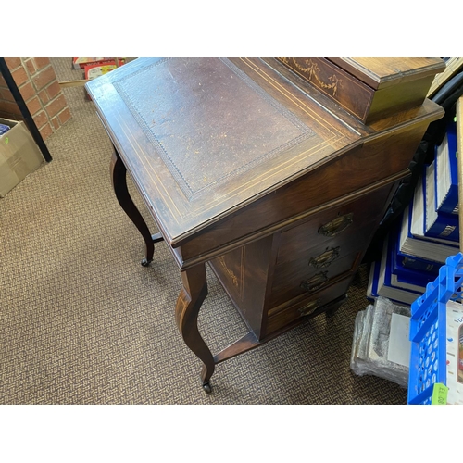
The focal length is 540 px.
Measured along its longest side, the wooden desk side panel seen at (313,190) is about 53 centimetres.
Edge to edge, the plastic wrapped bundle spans 22 centimetres.
